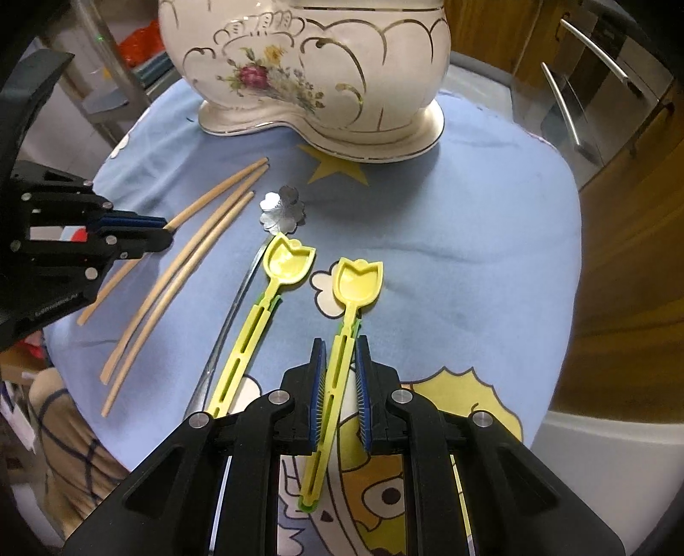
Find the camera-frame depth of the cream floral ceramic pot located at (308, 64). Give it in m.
That's 0.084 m.
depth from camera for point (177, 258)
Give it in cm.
I'd say 14.0 cm.
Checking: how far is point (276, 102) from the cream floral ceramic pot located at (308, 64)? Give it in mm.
Best guess: 58 mm.
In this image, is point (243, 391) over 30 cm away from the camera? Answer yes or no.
no
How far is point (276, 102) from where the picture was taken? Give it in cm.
I'd estimate 13.3 cm.
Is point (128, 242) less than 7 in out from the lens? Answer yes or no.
yes
